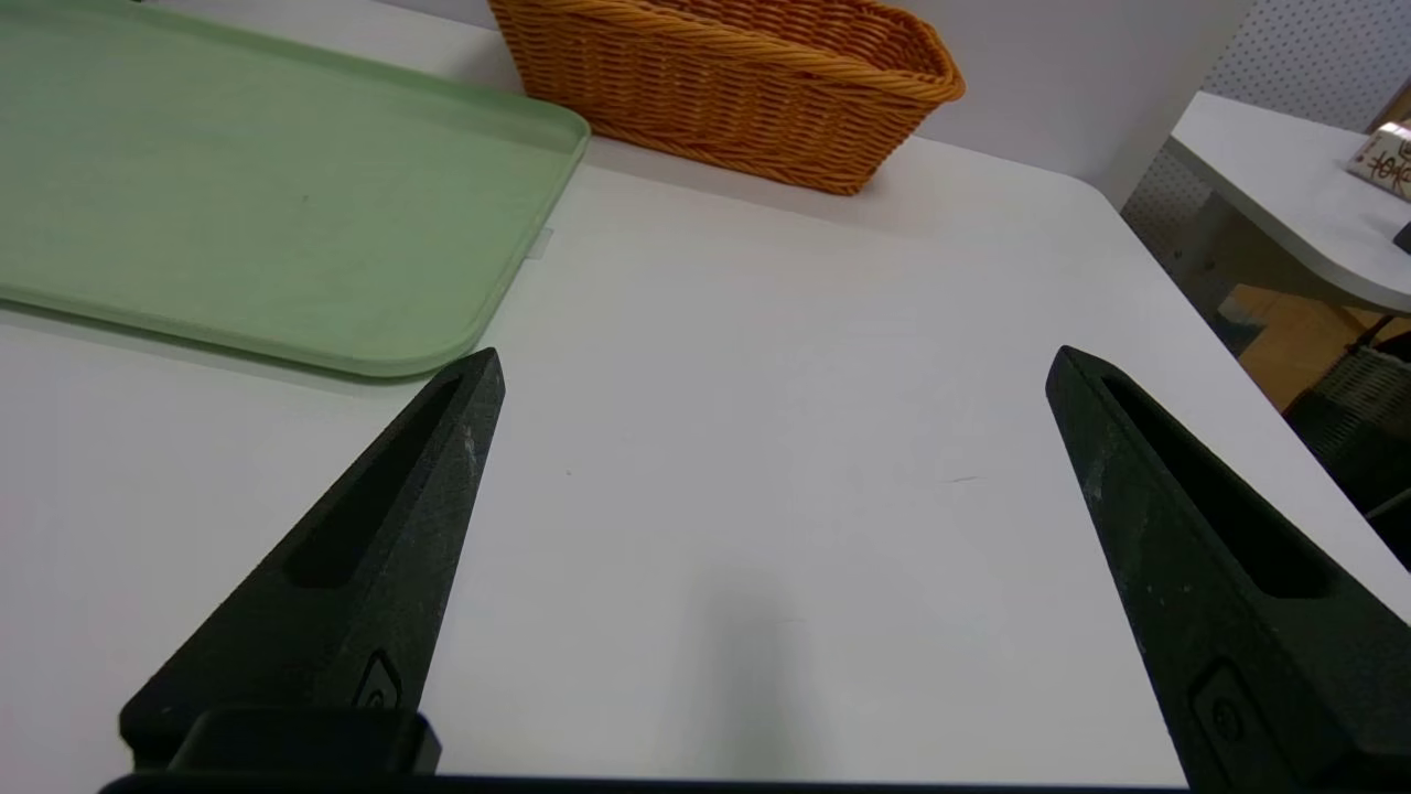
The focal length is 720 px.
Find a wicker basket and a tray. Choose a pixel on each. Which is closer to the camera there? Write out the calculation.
Wicker basket: at (776, 89), depth ≈ 40.7 cm
Tray: at (277, 196), depth ≈ 32.6 cm
Depths: 32.6 < 40.7
Answer: tray
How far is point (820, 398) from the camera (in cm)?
30.4
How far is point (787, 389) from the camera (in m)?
0.303
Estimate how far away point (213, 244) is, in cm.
29.2
